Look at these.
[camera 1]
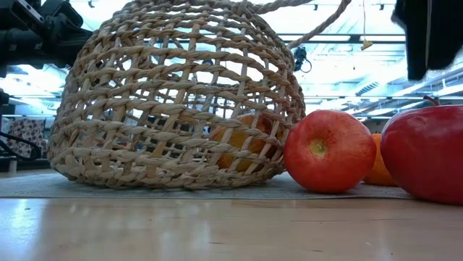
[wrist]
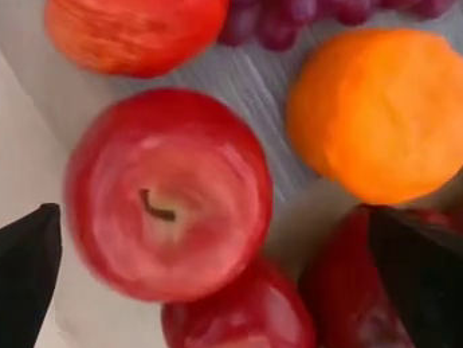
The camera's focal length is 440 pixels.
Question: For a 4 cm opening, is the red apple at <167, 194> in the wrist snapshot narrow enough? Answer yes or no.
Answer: no

